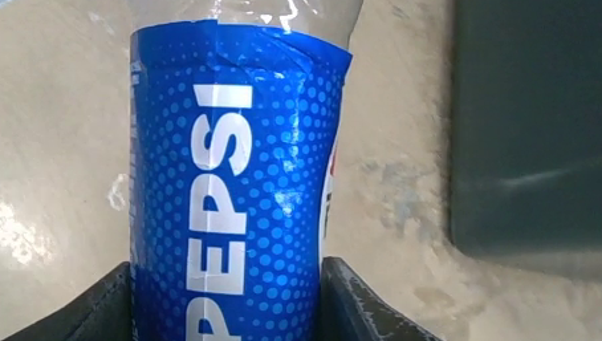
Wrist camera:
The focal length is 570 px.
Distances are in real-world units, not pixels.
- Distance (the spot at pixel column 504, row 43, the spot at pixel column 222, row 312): 0.28 metres.
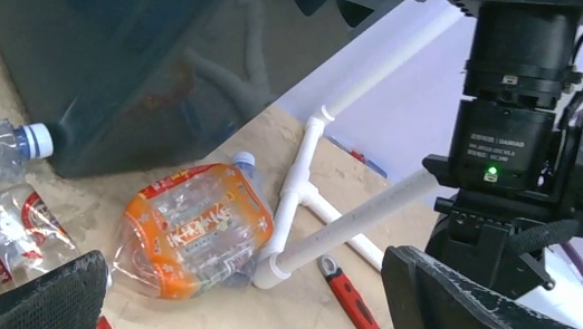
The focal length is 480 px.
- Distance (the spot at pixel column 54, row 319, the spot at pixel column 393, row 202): 0.39 metres.
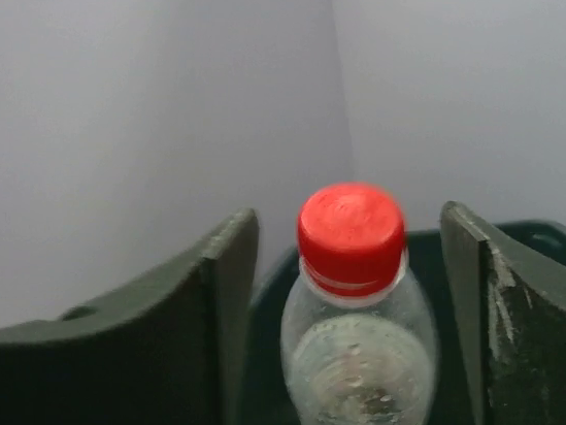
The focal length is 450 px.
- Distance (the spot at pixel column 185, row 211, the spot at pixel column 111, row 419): 0.44 metres.
